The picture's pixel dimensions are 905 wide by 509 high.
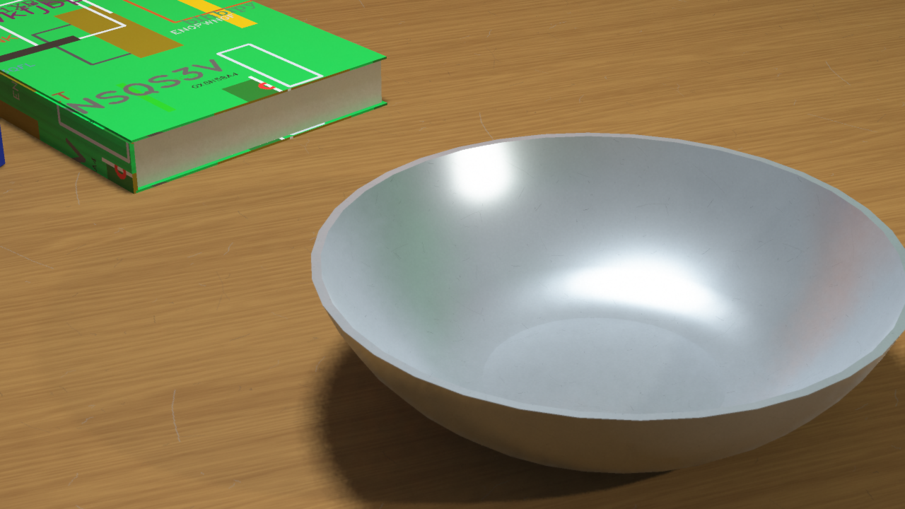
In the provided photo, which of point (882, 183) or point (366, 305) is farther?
point (882, 183)

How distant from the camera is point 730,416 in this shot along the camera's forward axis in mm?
451

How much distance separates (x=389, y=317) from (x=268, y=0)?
361 millimetres

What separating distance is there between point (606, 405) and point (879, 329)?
0.086 meters

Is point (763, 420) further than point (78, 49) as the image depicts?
No

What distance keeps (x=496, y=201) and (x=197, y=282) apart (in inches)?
4.34

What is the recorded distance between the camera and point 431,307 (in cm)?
56.9

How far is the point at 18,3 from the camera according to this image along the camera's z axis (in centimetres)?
80.0

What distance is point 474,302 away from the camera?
0.580 meters

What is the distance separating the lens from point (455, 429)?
1.587ft

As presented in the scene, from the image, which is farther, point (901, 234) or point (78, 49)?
point (78, 49)

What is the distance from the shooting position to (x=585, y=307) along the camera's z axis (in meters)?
0.586

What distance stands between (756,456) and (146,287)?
0.225 m

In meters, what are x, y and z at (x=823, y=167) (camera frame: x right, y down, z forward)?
(0.150, -0.035, 0.697)

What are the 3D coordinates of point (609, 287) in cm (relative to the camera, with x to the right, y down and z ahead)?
(5.4, 1.1, 59.3)

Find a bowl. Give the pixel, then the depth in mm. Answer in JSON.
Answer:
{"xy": [611, 296], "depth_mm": 591}

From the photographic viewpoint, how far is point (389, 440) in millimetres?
524

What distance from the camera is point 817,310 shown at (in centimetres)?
55.2
